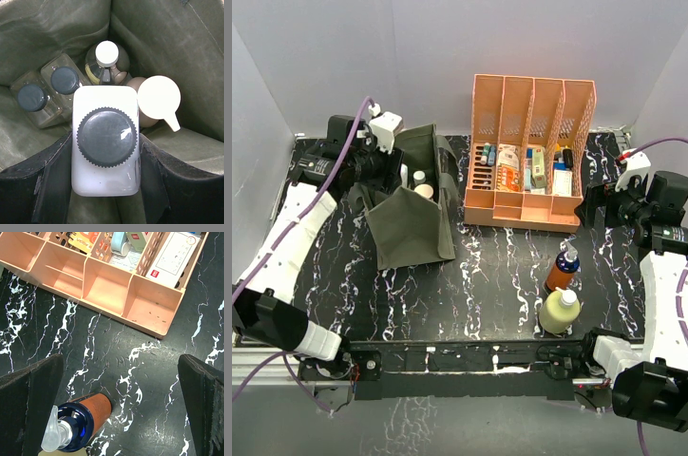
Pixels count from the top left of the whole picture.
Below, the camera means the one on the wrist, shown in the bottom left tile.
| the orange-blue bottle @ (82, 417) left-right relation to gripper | left |
